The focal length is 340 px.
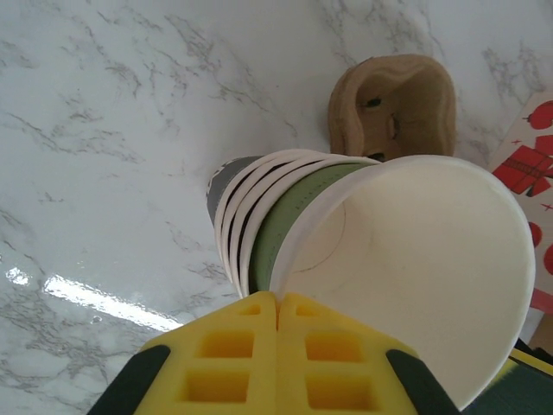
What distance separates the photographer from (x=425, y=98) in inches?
10.68

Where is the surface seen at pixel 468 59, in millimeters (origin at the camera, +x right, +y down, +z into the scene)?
(197, -150, 342)

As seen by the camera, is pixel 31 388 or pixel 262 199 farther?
pixel 31 388

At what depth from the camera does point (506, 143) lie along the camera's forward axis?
0.377 metres

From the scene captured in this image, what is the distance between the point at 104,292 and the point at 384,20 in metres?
0.331

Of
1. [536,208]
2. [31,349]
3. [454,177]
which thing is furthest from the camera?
[536,208]

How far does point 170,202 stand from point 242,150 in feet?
0.235

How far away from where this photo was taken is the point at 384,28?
0.301 metres

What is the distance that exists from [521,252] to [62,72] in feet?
0.896

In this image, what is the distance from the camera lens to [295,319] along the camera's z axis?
0.075 meters

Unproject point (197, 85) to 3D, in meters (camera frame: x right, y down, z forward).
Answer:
(-0.059, -0.092, 0.256)

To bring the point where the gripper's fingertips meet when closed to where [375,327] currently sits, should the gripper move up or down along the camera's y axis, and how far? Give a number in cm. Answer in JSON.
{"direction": "down", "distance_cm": 2.6}

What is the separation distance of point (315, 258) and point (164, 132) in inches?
6.07

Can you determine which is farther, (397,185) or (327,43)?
(327,43)

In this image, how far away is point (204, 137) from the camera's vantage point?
26.7cm

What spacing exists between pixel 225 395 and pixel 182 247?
0.751 ft

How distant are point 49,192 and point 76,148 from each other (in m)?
0.037

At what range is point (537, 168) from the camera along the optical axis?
336 millimetres

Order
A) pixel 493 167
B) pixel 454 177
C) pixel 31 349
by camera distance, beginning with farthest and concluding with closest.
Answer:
pixel 493 167 > pixel 31 349 > pixel 454 177

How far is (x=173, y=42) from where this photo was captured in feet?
0.801

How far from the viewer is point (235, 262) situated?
0.144 meters

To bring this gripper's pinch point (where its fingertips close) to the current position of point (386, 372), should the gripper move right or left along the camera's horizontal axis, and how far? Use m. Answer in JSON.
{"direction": "right", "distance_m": 0.018}

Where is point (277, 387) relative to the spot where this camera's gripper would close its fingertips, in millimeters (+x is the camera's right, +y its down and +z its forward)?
(-1, -1, -42)

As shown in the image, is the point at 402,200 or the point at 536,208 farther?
the point at 536,208

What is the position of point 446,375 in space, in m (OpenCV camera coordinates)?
(0.066, 0.065, 0.129)

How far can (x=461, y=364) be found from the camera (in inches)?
5.02

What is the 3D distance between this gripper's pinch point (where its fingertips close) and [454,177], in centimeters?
7.0
